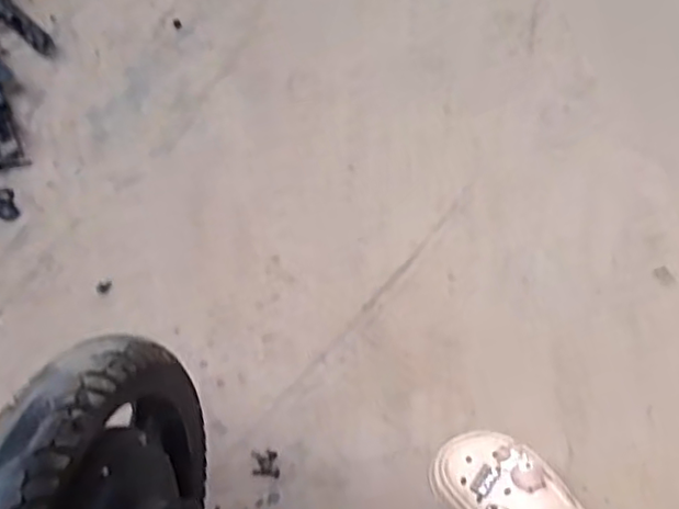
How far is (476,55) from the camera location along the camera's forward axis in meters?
1.120

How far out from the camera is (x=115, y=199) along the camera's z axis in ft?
3.421

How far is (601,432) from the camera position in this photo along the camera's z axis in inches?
32.10

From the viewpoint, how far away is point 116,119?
1112 mm

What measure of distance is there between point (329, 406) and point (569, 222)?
0.421m

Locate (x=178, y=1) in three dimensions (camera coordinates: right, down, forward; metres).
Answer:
(-0.275, -0.434, 1.230)

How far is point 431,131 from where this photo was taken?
106.2 cm

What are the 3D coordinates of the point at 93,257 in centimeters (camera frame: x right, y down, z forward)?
(-34.6, 0.6, 99.3)

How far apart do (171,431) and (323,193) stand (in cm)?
45.9

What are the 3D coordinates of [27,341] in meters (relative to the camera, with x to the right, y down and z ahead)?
(-0.407, 0.116, 0.919)

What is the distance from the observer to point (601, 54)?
105.8 centimetres

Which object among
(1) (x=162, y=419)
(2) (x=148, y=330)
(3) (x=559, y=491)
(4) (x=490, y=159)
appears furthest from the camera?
(4) (x=490, y=159)

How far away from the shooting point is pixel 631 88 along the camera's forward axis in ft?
3.333

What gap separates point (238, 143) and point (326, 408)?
1.440 ft

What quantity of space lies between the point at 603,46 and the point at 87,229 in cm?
82.4

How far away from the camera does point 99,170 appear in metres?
1.071

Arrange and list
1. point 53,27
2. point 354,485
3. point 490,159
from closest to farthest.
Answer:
point 354,485 → point 490,159 → point 53,27

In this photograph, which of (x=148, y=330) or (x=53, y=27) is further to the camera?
(x=53, y=27)

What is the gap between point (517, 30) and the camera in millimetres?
1123

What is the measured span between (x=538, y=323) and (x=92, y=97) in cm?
78.0

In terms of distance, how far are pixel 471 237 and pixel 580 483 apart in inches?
14.03

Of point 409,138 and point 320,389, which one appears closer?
point 320,389

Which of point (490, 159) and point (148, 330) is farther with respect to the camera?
point (490, 159)
